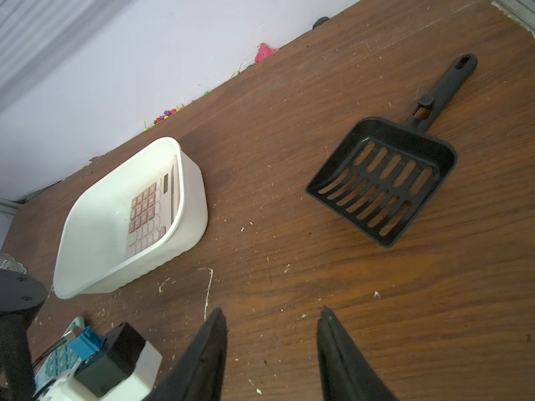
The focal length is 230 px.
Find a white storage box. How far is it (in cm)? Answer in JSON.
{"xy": [94, 227], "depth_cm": 38.5}
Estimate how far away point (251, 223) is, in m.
0.297
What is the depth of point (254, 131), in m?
0.360
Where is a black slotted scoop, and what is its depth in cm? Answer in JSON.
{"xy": [389, 166], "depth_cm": 24.6}
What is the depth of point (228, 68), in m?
0.449
